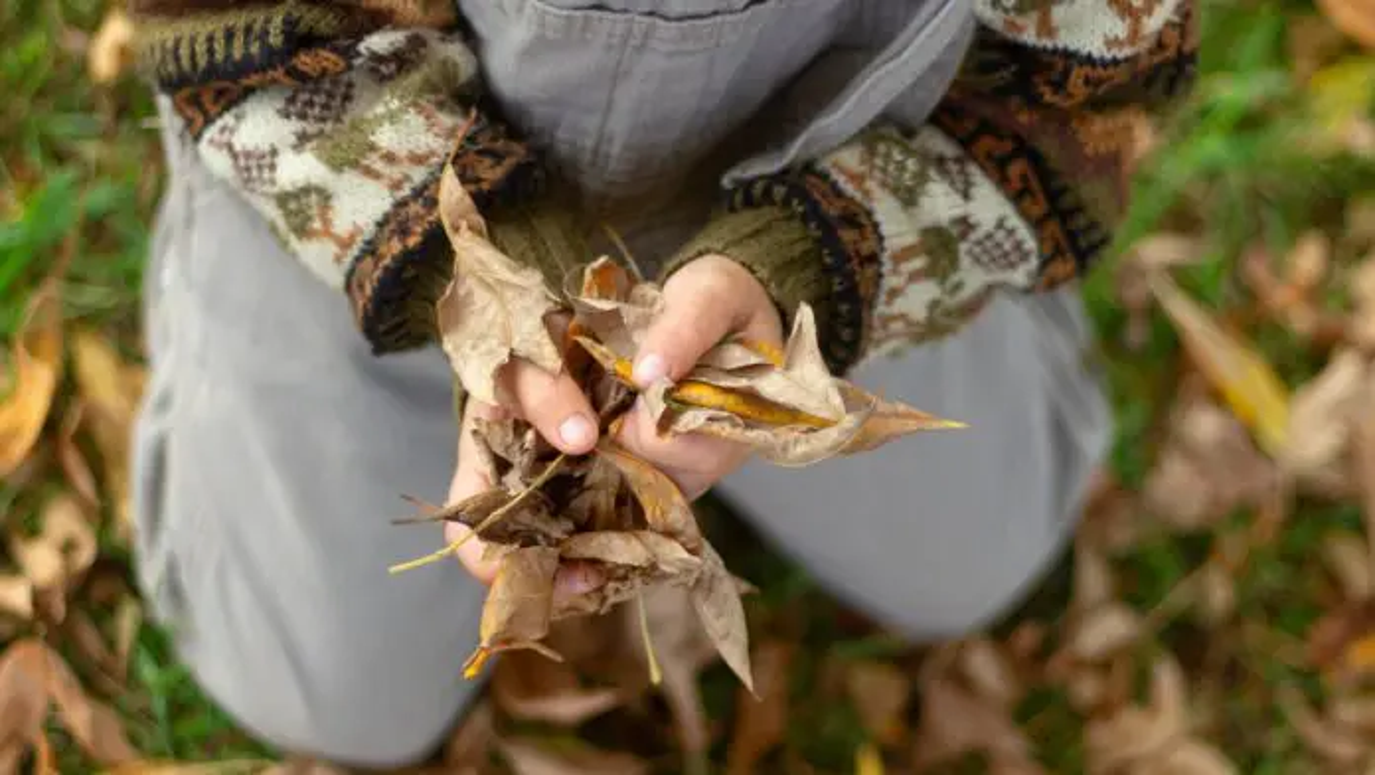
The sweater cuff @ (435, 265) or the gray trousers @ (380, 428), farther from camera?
The farther one is the gray trousers.
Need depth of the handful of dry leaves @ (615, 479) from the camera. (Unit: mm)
Around 549 millimeters.
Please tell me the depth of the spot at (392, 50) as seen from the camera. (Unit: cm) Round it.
Around 60 centimeters.
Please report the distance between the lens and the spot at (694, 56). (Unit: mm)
It's about 582 millimeters away.
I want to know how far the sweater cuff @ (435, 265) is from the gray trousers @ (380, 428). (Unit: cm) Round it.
Around 13 centimeters, point to point.
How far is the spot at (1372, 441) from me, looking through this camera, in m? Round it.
0.91 meters.
